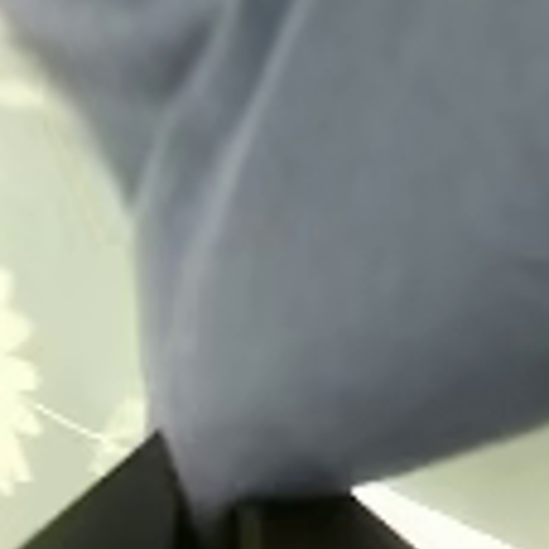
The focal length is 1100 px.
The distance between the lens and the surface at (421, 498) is 31.6cm.
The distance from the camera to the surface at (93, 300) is 40.8cm.
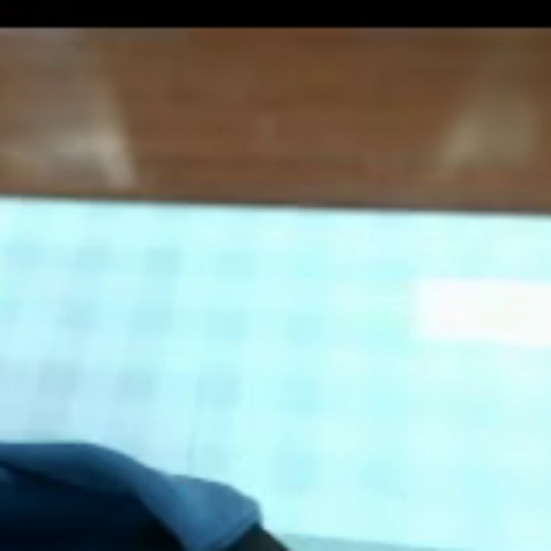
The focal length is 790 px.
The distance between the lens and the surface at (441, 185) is 91.1cm.
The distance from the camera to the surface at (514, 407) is 75.1cm.
